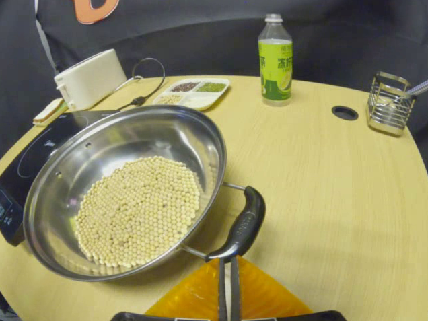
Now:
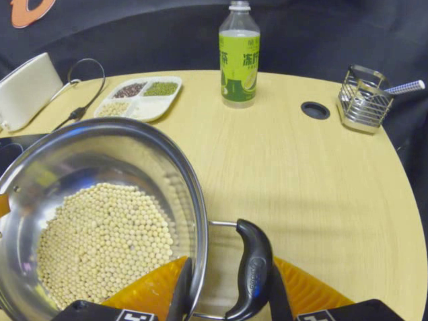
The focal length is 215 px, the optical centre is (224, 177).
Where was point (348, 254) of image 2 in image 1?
[354, 235]
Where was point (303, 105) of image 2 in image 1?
[334, 109]
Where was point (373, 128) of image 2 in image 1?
[397, 129]
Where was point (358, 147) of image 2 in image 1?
[381, 146]
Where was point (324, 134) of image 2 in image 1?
[349, 132]
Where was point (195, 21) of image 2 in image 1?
[244, 34]
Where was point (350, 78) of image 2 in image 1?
[376, 84]
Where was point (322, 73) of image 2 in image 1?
[356, 84]
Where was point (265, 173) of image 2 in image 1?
[287, 157]
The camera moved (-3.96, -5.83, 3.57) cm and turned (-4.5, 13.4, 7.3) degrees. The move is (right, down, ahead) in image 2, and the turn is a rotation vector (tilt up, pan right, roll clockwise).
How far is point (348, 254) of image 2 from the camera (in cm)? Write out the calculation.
Match in image 1: (354, 235)
Lens distortion: too large to triangulate
Depth by eye ≈ 20.5 cm
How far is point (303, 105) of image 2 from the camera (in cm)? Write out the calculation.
Match in image 1: (334, 109)
Lens distortion: too large to triangulate
Depth by eye ≈ 37.2 cm
